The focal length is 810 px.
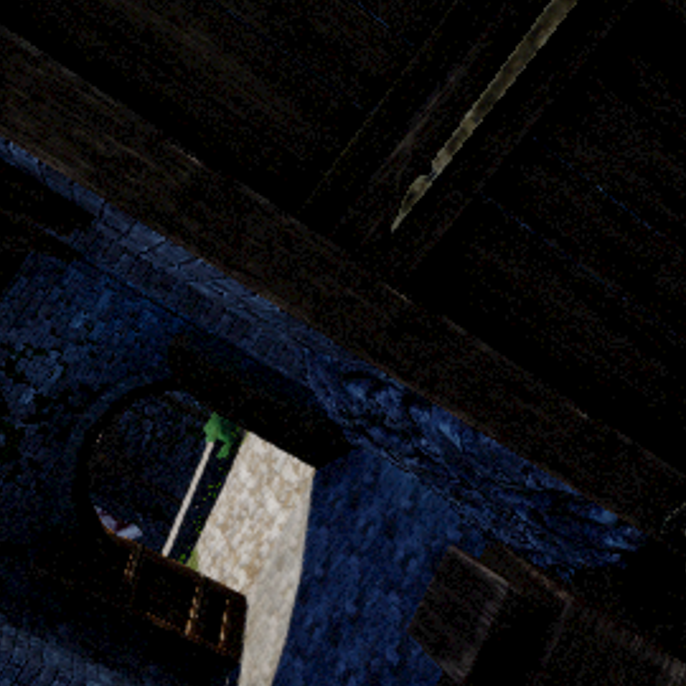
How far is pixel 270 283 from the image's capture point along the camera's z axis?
3.99 feet

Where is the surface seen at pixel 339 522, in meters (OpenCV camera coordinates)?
(-0.01, 2.64, 12.90)

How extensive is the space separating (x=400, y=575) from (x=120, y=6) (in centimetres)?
1008

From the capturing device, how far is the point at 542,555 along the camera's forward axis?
6198 mm

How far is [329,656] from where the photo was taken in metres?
11.1

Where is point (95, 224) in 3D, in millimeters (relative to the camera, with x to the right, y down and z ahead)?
(-1709, -858, 5716)

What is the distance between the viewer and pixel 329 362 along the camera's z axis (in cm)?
554

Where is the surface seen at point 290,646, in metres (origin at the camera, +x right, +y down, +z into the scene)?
(-0.68, 4.18, 12.16)

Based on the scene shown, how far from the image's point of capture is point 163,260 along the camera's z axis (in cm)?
547

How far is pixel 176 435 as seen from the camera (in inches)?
1422

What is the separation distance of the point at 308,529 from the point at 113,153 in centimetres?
1305

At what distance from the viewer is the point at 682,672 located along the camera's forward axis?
2108 mm

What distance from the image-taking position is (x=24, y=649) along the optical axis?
1067cm

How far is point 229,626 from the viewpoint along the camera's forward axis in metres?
13.7

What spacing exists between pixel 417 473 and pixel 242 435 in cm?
1647

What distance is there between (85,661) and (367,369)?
8.15m

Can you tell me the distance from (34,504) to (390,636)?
6.44m

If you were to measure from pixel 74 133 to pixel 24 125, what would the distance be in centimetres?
7
